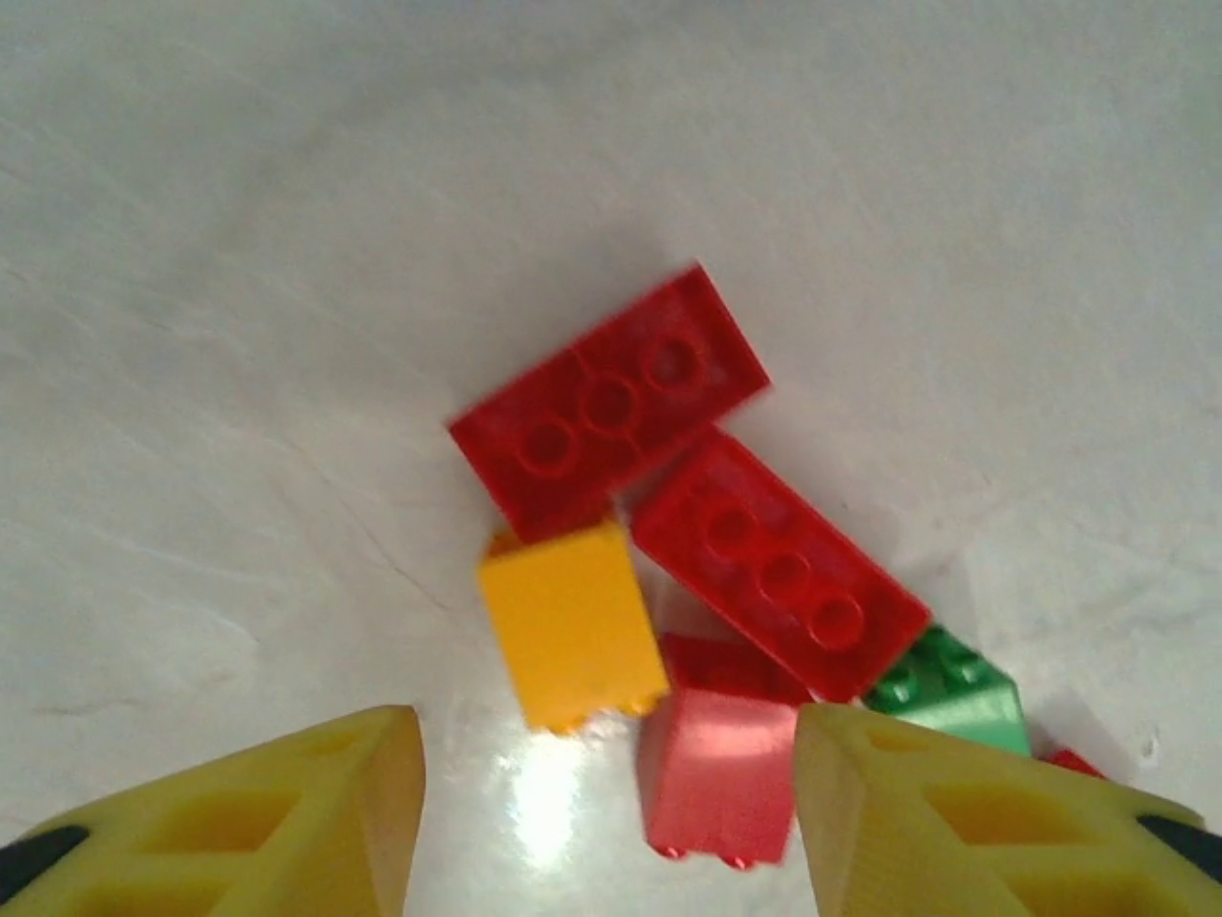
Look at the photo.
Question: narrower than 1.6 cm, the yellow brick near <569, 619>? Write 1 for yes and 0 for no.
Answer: 0

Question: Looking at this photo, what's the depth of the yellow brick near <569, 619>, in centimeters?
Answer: 15.6 cm

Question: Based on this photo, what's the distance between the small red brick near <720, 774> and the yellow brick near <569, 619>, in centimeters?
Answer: 4.9 cm

